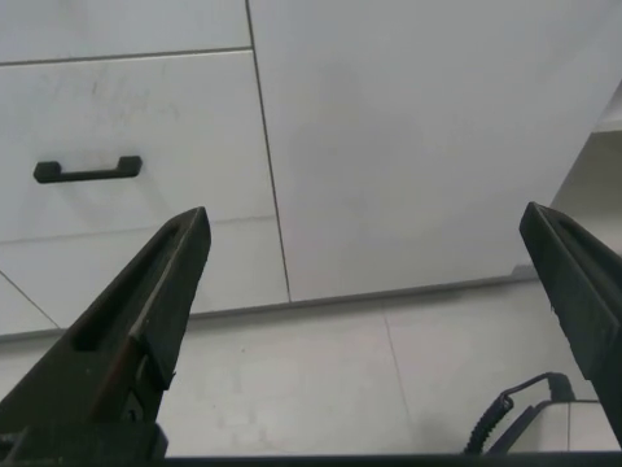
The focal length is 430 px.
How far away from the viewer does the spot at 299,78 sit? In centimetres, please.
about 41.1 cm

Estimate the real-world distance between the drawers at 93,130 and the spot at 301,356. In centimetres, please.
about 49.4 cm

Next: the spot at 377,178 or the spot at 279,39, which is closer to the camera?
the spot at 279,39

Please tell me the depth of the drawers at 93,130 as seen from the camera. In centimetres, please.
about 43.8 cm

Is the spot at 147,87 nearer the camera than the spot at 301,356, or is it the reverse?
the spot at 147,87

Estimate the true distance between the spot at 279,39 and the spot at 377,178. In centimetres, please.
about 20.4 cm

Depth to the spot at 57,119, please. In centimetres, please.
about 42.6 cm

